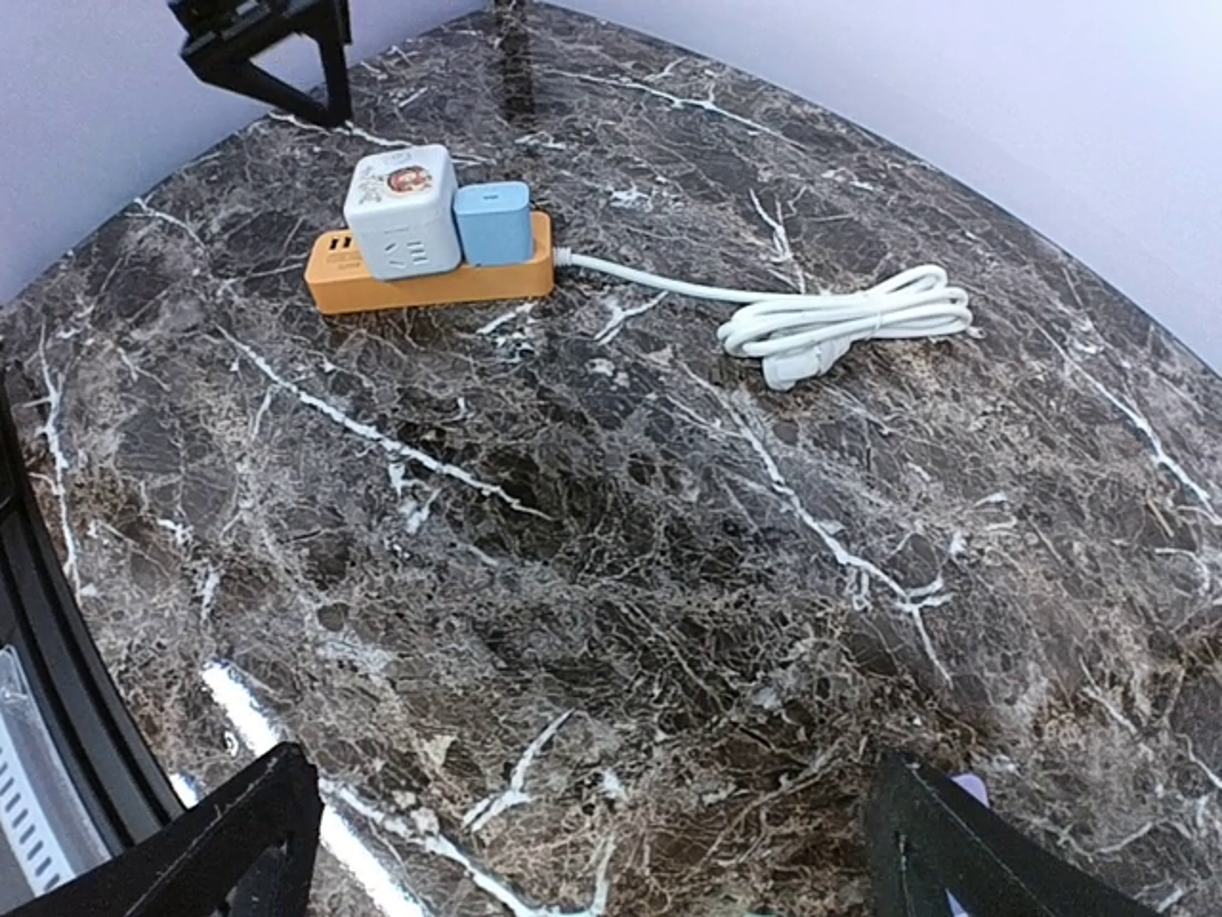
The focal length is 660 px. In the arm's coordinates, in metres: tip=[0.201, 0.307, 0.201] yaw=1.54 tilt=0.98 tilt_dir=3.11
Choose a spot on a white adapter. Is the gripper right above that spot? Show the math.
White adapter: pixel (401, 191)
Where the gripper would land: (593, 805)
Error right in the image ≈ -0.103 m
Error up in the image ≈ 0.285 m
Image right, in the arm's axes = (cos(yaw), sin(yaw)) = (cos(1.54), sin(1.54)) = (0.031, 1.000)
Image up, in the arm's axes = (-sin(yaw), cos(yaw)) = (-1.000, 0.031)
Move = error right * image right + error up * image up = -0.103 * (0.031, 1.000) + 0.285 * (-1.000, 0.031) = (-0.288, -0.094) m
New position = tip + move = (0.201, 0.307) + (-0.288, -0.094) = (-0.087, 0.213) m
Length of the move = sqrt((-0.288)^2 + (-0.094)^2) = 0.303 m
Lined up (within 0.02 m)? 0.303 >= 0.02, so no
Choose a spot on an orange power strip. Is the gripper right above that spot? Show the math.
Orange power strip: pixel (337, 276)
Where the gripper would land: (593, 805)
Error right in the image ≈ -0.160 m
Error up in the image ≈ 0.288 m
Image right, in the arm's axes = (cos(yaw), sin(yaw)) = (cos(1.54), sin(1.54)) = (0.031, 1.000)
Image up, in the arm's axes = (-sin(yaw), cos(yaw)) = (-1.000, 0.031)
Move = error right * image right + error up * image up = -0.160 * (0.031, 1.000) + 0.288 * (-1.000, 0.031) = (-0.293, -0.151) m
New position = tip + move = (0.201, 0.307) + (-0.293, -0.151) = (-0.092, 0.156) m
Length of the move = sqrt((-0.293)^2 + (-0.151)^2) = 0.330 m
Lined up (within 0.02 m)? 0.330 >= 0.02, so no
